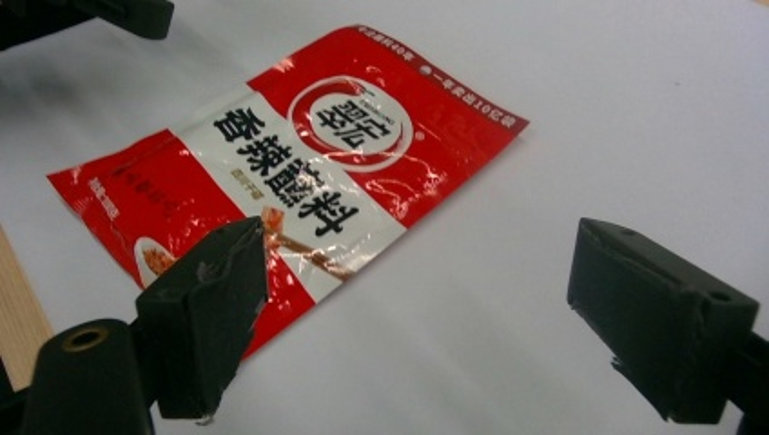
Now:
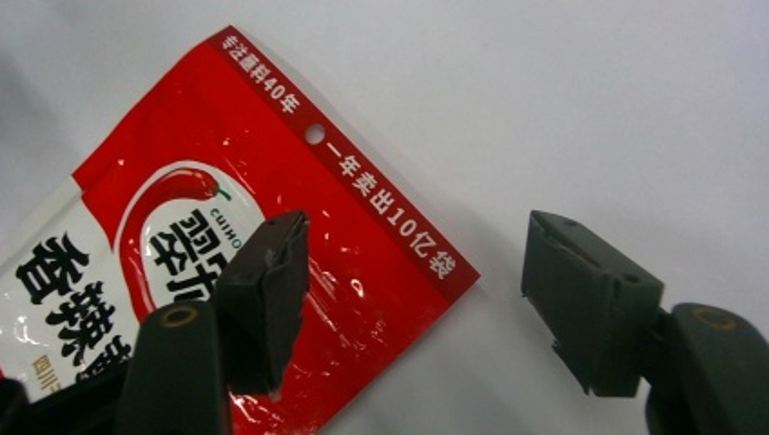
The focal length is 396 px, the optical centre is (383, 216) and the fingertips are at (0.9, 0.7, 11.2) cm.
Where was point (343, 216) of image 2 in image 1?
[448, 104]
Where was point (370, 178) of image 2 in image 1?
[461, 89]
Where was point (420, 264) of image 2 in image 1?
[495, 123]
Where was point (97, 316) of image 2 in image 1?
[276, 151]
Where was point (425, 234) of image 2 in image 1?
[496, 110]
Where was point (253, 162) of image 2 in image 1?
[387, 80]
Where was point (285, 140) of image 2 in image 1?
[407, 72]
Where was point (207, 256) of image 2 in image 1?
[362, 120]
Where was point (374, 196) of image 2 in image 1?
[464, 96]
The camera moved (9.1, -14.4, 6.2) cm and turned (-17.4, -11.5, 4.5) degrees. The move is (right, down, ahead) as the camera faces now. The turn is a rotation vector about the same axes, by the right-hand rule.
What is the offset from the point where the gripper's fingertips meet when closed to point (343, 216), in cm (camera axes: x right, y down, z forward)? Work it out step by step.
Same point in image 1: (448, 104)
Lens distortion: small
With the camera's turn undone = (448, 104) rotated by (17.4, 11.5, -4.5) degrees = (535, -65)
Shift in y = -65 − 216 = -281 px
Pixels from centre = -65 − 216 = -281 px
Depth = (focal length × move down − pixels from centre × move ahead) ÷ shift = (396 × (-14.4) − (-281) × 6.2) ÷ (-281) = (-5702.4 − (-1742.2)) ÷ (-281) = -3960.2 ÷ (-281) = 14.1 cm
Right of the camera = (x − centre x) × depth ÷ focal length = (343 − 383) × 14.1 ÷ 396 = -1.4 cm
Down from the camera = (y − centre y) × depth ÷ focal length = (216 − 216) × 14.1 ÷ 396 = 0.0 cm
Offset = (right, down, depth) − fingertips = (-1.4, 0.0, 14.1) − (0.9, 0.7, 11.2) = (-2.3, -0.7, 2.9) cm
Between the fingers? no
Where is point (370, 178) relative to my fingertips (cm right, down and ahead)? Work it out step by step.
Same point in image 1: (461, 89)
Lens distortion: small
With the camera's turn undone = (461, 89) rotated by (17.4, 11.5, -4.5) degrees = (552, -90)
Shift in y = -90 − 178 = -268 px
Pixels from centre = -90 − 216 = -306 px
Depth = (focal length × move down − pixels from centre × move ahead) ÷ shift = (396 × (-14.4) − (-306) × 6.2) ÷ (-268) = (-5702.4 − (-1897.2)) ÷ (-268) = -3805.2 ÷ (-268) = 14.2 cm
Right of the camera = (x − centre x) × depth ÷ focal length = (370 − 383) × 14.2 ÷ 396 = -0.5 cm
Down from the camera = (y − centre y) × depth ÷ focal length = (178 − 216) × 14.2 ÷ 396 = -1.4 cm
Offset = (right, down, depth) − fingertips = (-0.5, -1.4, 14.2) − (0.9, 0.7, 11.2) = (-1.4, -2.1, 3.0) cm
Between the fingers? no
